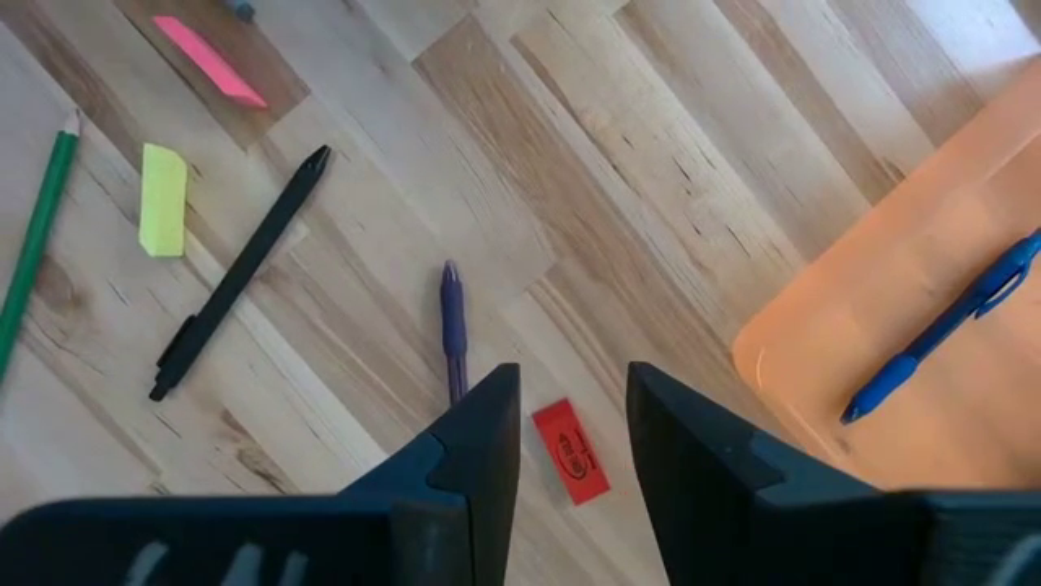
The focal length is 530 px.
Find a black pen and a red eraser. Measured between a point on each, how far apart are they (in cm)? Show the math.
Black pen: pixel (189, 341), depth ≈ 24.8 cm
Red eraser: pixel (570, 446), depth ≈ 25.9 cm
Offset in the image plane ≈ 18.8 cm
Depth offset = 25.9 - 24.8 = 1.1 cm
Total distance = √(offset in the image plane² + depth offset²) = √(18.8² + 1.1²) = 18.8 cm
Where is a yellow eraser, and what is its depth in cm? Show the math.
Location: (165, 170)
Edges: (160, 256), (166, 149)
Span in pixels = √((166 - 160)² + (256 - 149)²) = 107 px
Physical span ≈ 4.9 cm
Depth = focal length · physical span / span in pixels = 530 · 4.9 / 107 = 24.3 cm
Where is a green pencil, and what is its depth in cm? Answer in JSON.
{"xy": [62, 153], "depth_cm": 24.1}
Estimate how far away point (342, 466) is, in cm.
25.9
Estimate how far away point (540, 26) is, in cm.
25.3
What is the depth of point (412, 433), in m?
0.260
